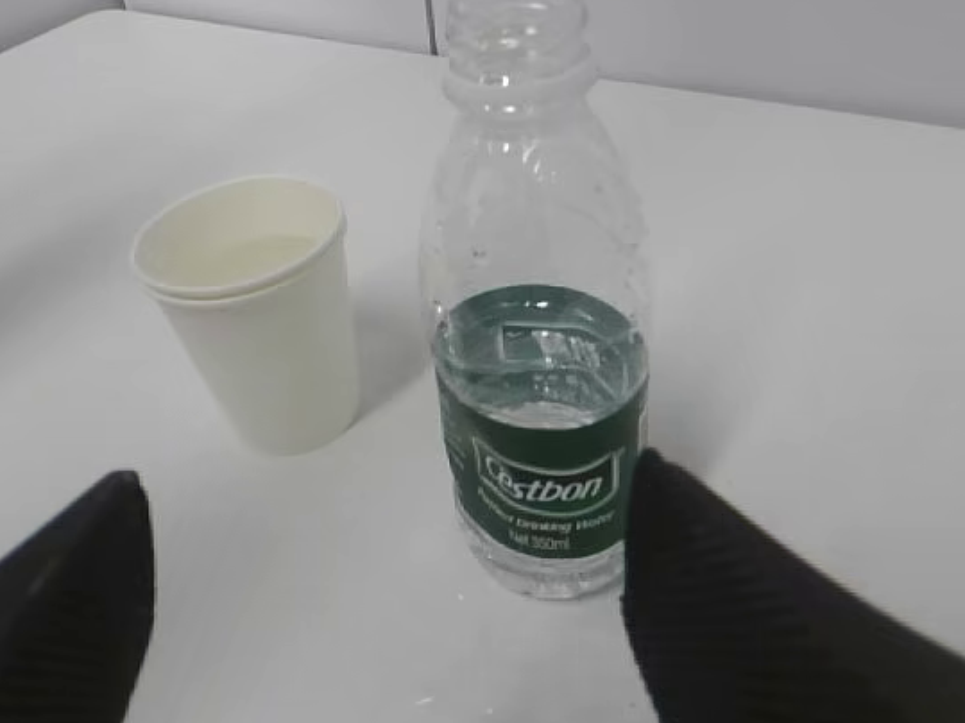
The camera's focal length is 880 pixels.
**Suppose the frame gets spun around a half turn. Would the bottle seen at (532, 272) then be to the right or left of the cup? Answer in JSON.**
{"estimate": "left"}

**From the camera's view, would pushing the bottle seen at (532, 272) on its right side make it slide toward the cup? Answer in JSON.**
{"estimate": "yes"}

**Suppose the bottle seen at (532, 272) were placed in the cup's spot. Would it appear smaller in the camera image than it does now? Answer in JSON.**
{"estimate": "yes"}

